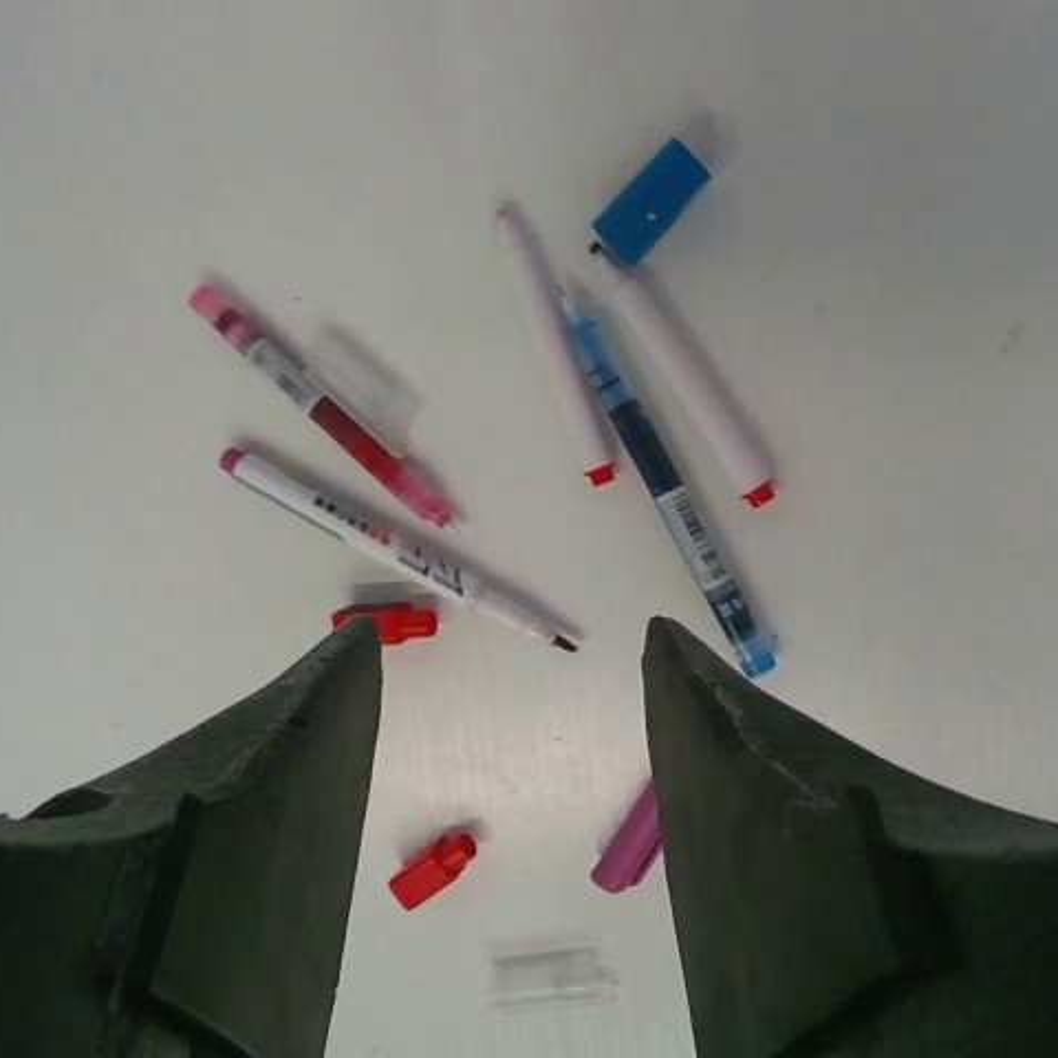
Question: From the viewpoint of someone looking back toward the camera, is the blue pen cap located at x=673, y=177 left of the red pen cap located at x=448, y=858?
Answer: yes

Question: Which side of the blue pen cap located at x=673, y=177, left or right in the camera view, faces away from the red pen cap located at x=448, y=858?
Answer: right

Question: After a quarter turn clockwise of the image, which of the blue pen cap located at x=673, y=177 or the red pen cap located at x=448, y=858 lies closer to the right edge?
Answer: the blue pen cap

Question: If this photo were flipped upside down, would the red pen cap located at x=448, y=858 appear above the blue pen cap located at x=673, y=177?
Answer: yes

